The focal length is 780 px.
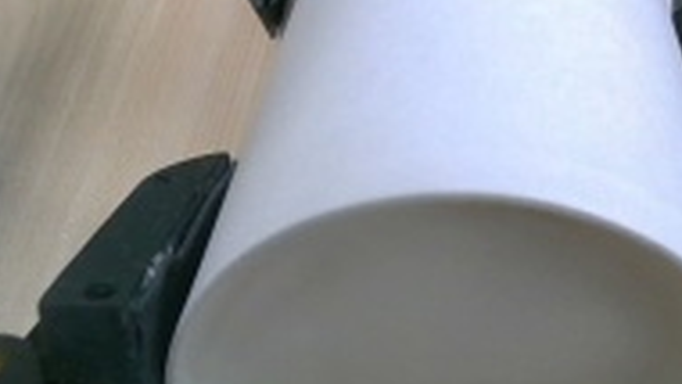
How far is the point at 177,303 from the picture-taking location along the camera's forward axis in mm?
79

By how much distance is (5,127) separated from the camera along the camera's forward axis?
223 mm

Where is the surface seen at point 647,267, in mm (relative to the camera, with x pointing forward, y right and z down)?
(63, 25, 6)

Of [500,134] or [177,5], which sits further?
[177,5]

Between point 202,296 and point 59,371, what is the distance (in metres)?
0.015

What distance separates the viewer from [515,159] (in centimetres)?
6.2

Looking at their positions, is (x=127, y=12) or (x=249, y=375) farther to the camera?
(x=127, y=12)

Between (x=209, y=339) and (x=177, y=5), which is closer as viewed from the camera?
(x=209, y=339)

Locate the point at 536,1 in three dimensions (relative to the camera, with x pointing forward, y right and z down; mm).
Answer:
(80, 21, -20)

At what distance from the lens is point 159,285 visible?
0.076 metres

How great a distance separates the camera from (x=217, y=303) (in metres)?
0.070

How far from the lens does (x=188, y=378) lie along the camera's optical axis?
7.4cm

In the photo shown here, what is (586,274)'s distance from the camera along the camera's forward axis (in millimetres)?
65

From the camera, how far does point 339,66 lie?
0.257 ft

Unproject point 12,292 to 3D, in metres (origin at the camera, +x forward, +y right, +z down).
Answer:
(0.197, -0.080, 0.024)

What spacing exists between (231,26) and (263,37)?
1.1cm

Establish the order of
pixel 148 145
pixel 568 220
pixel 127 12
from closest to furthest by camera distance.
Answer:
1. pixel 568 220
2. pixel 148 145
3. pixel 127 12

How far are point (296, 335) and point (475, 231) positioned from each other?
19 millimetres

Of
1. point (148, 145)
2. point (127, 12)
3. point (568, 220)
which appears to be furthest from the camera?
point (127, 12)

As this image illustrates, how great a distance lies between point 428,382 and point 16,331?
0.147 metres

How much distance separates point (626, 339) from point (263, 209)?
3.4cm

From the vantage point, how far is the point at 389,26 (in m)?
0.080
